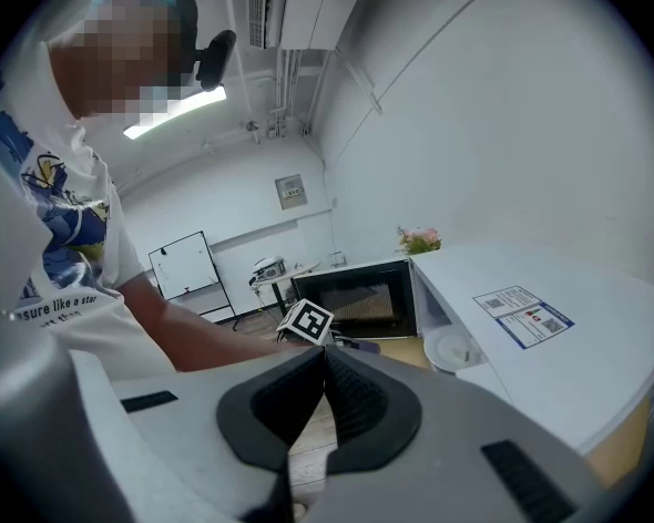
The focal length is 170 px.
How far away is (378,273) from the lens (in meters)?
0.437

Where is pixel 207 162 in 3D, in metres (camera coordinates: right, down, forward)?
(-2.139, -1.791, 2.369)

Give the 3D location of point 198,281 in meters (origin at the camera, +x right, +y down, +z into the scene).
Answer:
(-2.193, 0.352, 2.445)

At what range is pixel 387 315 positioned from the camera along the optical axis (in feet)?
1.542

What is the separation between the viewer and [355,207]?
223.3 centimetres

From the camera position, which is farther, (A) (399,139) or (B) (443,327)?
(A) (399,139)

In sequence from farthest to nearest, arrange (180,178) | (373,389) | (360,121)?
(180,178), (360,121), (373,389)

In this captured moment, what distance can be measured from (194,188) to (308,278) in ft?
10.636

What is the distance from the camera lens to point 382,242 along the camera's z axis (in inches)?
73.17

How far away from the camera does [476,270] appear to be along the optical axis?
219 millimetres

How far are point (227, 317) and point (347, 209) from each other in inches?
111.36

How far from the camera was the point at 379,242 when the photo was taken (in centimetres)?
192.3

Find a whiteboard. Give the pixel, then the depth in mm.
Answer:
(186,264), 2357 mm

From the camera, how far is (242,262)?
9.036 feet

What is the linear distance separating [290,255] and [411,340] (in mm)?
2708

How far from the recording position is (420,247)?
535 mm

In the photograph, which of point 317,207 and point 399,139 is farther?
point 317,207

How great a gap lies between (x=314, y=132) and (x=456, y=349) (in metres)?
3.572
